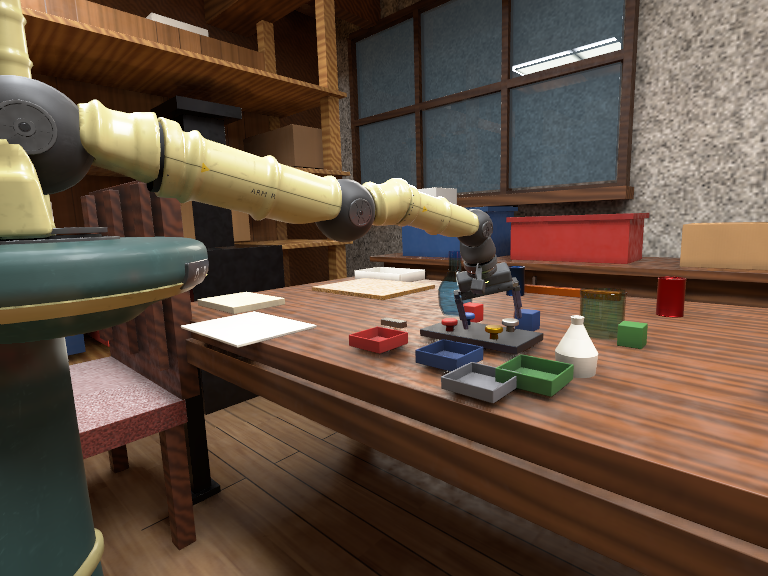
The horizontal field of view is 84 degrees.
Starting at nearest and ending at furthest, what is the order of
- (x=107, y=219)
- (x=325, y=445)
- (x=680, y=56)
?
(x=107, y=219) < (x=325, y=445) < (x=680, y=56)

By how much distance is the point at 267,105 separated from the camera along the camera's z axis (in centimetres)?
321.8

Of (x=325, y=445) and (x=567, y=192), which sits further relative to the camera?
(x=567, y=192)

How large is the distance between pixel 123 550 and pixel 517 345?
1.506 m

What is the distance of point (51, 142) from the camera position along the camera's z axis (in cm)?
40.8

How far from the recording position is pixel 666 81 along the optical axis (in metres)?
2.585

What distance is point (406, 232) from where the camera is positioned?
314.8 centimetres

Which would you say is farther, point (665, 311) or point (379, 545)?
point (379, 545)

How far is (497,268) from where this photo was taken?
91.3 centimetres

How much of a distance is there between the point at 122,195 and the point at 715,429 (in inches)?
69.26

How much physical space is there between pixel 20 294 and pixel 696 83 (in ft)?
10.641

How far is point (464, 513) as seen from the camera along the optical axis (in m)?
1.583

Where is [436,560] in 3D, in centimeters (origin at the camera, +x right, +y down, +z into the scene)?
(16.8, 87.4, 136.9)

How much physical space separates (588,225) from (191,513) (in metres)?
2.261

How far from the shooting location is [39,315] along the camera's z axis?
0.370 m

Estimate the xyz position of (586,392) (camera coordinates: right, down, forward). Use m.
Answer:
(0.345, 0.178, 0.727)

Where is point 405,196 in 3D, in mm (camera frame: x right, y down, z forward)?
(36, -151, 705)

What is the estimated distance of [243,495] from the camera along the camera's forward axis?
1731 millimetres

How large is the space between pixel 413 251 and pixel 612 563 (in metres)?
2.177

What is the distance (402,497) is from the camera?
1.686 meters

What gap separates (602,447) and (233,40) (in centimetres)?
435.9

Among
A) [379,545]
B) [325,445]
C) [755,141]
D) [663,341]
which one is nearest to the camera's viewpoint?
[663,341]
